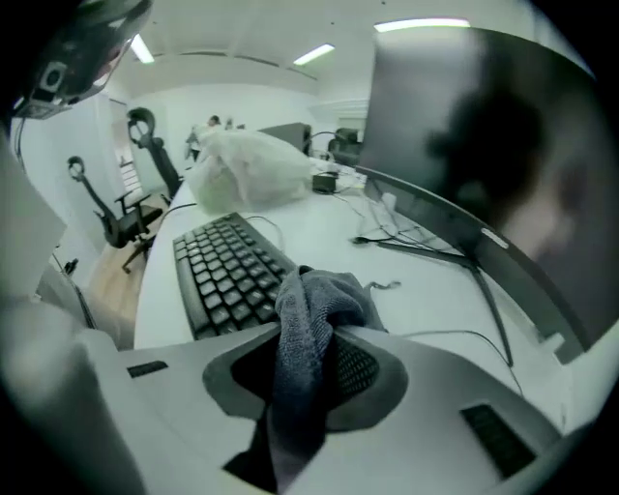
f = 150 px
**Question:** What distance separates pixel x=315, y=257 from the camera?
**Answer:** Around 22.4 cm

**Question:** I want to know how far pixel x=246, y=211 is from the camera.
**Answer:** Around 31.8 cm

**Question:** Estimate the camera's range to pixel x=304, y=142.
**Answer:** Around 61.9 cm

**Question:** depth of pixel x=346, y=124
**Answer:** Around 313.3 cm

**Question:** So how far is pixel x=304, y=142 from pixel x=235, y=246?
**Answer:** Around 67.4 cm

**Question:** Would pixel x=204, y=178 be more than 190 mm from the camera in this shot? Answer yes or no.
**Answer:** Yes

